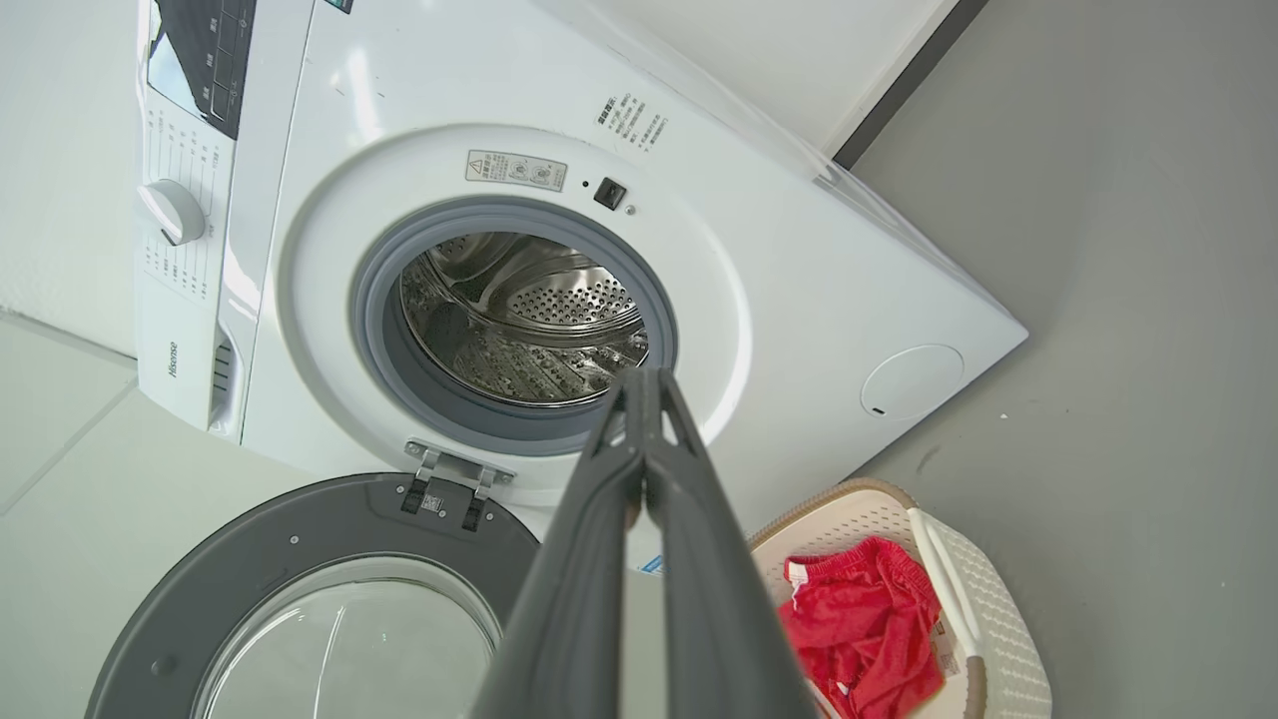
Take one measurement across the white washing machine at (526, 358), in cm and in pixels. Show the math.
Physical span ≈ 94.3 cm
Opposite edges: (139, 358), (999, 358)
Span in the image = 999 − 139 = 860 px
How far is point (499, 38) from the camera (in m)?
0.335
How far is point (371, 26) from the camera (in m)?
0.333
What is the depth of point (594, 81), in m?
0.353
